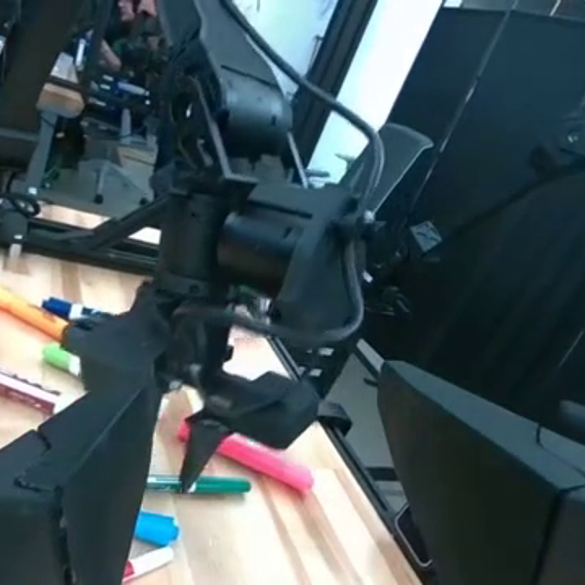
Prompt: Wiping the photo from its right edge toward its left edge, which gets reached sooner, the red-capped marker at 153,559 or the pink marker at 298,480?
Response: the pink marker

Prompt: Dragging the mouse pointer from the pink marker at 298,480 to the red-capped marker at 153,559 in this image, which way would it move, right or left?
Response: left

